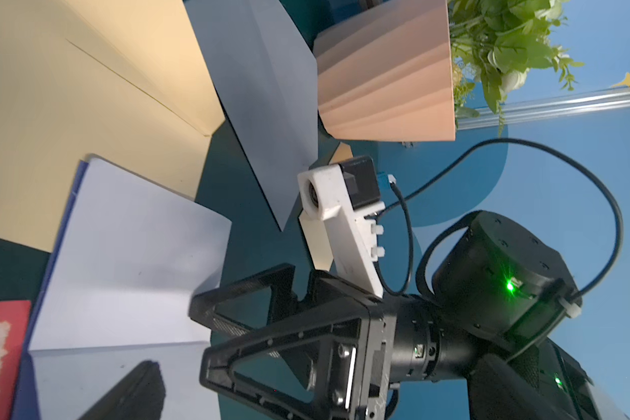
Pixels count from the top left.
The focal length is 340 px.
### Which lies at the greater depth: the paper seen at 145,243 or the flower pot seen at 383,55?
The flower pot is more distant.

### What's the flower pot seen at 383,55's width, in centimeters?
About 16.2 centimeters, judging by the image.

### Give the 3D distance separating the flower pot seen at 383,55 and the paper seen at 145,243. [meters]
Best guess: 0.312 meters.

